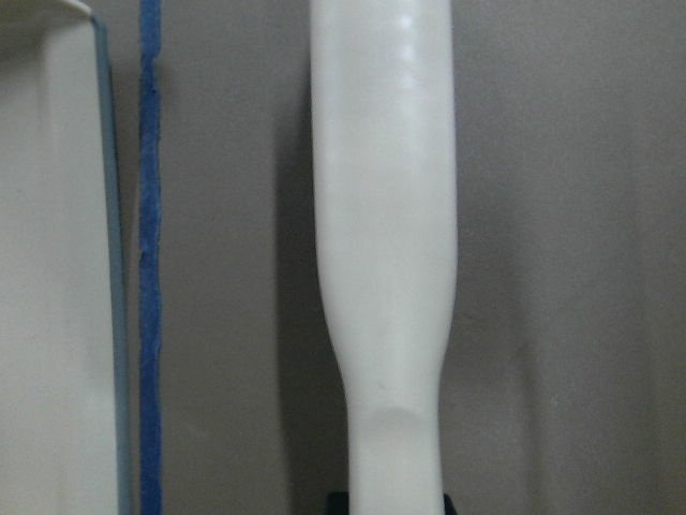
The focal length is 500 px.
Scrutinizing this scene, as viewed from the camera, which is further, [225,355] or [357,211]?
[225,355]

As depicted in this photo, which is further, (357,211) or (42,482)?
(42,482)

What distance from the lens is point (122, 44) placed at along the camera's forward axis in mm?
222

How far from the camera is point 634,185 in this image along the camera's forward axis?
212 mm

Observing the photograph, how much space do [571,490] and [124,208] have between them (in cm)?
22.9

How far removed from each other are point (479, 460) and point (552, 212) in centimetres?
11.1

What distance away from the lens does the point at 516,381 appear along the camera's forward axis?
21.2cm

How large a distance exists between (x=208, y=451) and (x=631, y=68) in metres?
0.25

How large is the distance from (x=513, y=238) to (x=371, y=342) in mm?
113

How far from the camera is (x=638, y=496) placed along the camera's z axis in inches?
8.21

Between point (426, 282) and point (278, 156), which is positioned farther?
point (278, 156)

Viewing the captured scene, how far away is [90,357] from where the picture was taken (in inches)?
8.58

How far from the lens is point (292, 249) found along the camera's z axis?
0.22 metres

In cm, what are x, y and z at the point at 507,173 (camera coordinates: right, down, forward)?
(7.1, -3.6, 21.5)

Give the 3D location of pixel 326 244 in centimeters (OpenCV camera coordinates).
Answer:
(-0.5, -0.3, 13.3)

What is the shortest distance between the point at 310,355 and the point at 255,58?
13.4cm

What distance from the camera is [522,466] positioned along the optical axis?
0.21 meters

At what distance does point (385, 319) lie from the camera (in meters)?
0.13

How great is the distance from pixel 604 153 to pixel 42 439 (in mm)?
274

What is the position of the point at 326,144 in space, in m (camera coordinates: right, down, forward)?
(-0.005, -0.030, 0.134)

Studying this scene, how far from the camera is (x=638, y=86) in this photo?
213mm
